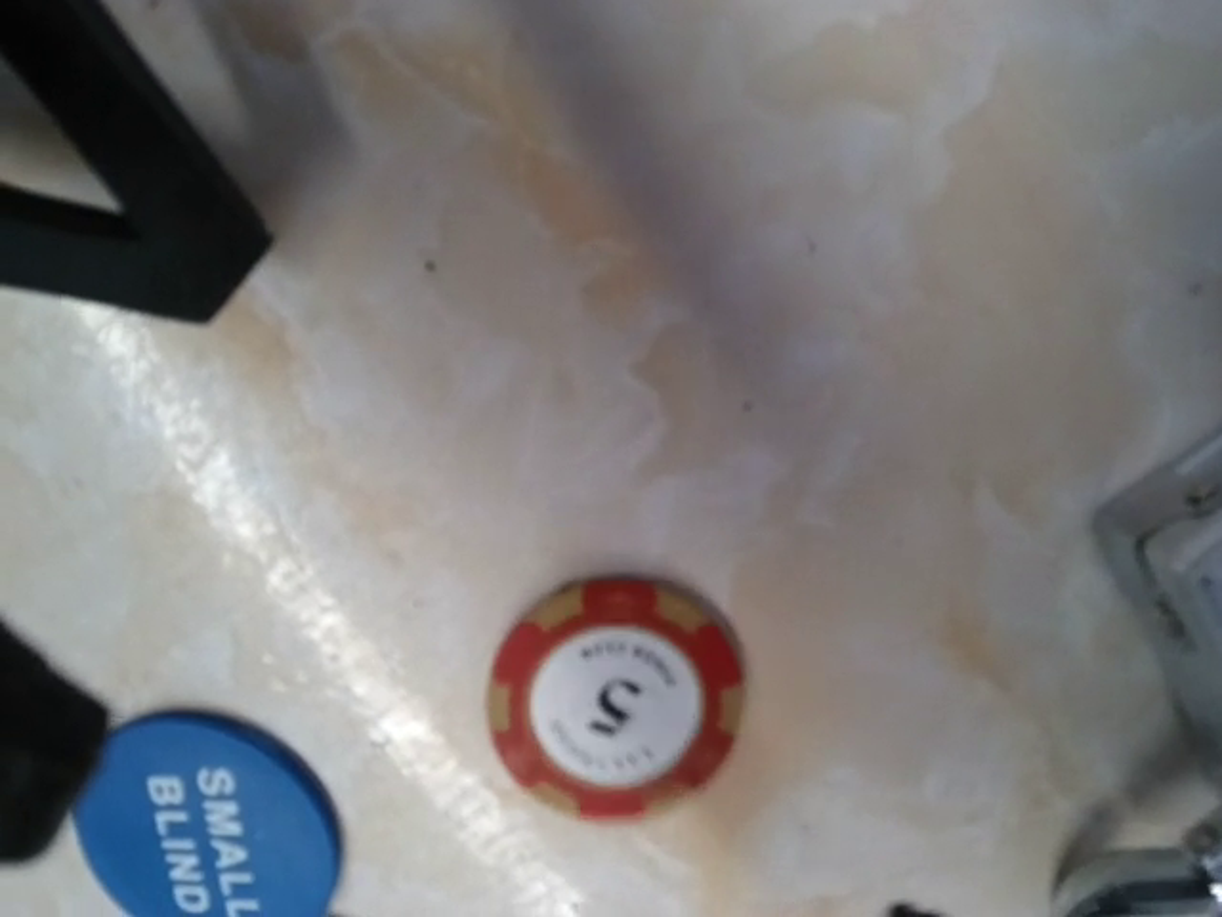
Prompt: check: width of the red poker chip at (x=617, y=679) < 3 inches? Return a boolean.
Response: True

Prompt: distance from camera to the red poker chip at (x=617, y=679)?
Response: 14.9 centimetres.

